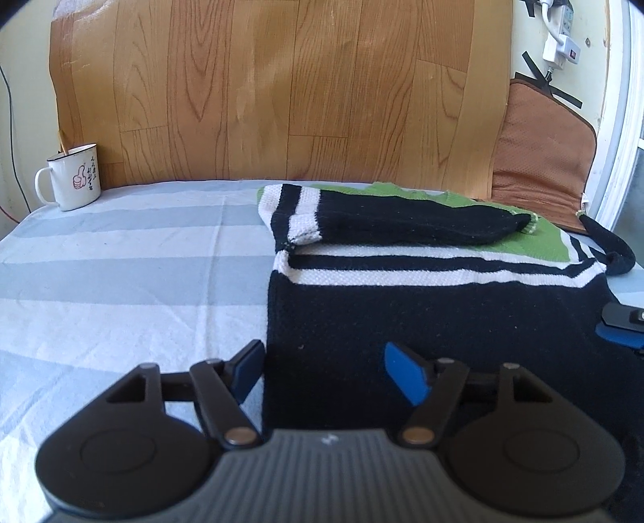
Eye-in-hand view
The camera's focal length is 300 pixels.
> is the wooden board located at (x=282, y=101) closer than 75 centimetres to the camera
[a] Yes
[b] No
[a] Yes
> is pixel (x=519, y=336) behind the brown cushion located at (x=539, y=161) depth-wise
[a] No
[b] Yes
[a] No
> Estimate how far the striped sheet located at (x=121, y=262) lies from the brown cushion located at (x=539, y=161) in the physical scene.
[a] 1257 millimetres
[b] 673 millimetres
[b] 673 millimetres
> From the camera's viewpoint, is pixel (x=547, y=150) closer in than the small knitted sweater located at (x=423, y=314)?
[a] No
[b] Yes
[a] No
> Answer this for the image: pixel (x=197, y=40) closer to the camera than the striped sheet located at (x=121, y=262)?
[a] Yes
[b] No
[b] No
